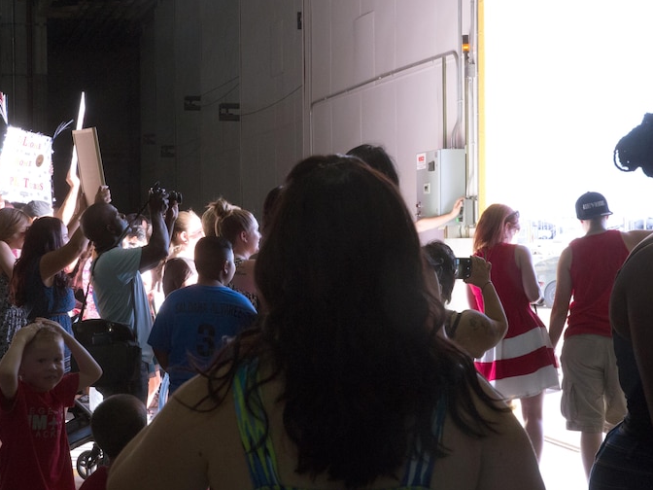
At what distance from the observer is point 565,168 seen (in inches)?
279

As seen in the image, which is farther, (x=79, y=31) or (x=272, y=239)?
(x=79, y=31)

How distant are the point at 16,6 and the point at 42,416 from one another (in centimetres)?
1834

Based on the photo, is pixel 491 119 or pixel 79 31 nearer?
pixel 491 119

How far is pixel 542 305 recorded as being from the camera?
314 inches

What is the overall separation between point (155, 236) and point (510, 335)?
81.0 inches

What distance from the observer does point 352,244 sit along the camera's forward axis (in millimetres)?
1298

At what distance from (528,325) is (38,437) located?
3.00m

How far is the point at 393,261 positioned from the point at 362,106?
8.55 meters

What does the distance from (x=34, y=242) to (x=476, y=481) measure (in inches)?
167

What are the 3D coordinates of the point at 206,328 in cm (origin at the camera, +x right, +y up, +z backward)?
(-52, -36, -444)

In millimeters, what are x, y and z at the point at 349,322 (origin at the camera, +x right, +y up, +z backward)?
(29, -97, -1288)

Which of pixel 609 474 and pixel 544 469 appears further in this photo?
pixel 544 469

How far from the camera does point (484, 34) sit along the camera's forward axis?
7543mm

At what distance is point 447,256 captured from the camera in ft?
10.2

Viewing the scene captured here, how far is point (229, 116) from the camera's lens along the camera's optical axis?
1410 cm

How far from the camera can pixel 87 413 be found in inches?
223

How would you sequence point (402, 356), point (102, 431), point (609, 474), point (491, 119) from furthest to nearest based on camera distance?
point (491, 119) > point (102, 431) > point (609, 474) > point (402, 356)

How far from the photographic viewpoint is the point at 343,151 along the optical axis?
10.0m

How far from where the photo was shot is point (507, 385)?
5578 mm

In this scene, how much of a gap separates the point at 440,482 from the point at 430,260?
6.02 feet

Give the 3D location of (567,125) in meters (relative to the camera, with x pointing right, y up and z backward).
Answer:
(1.65, 0.82, -7.03)

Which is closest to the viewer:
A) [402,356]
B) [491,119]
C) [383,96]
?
[402,356]
